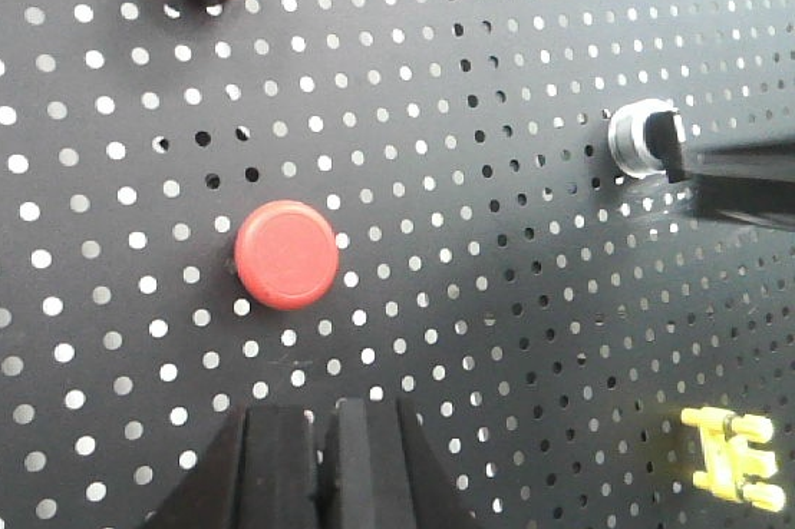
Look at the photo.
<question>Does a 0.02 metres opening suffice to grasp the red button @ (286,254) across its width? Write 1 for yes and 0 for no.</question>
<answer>0</answer>
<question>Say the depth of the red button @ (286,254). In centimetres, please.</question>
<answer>Approx. 24.8 centimetres</answer>
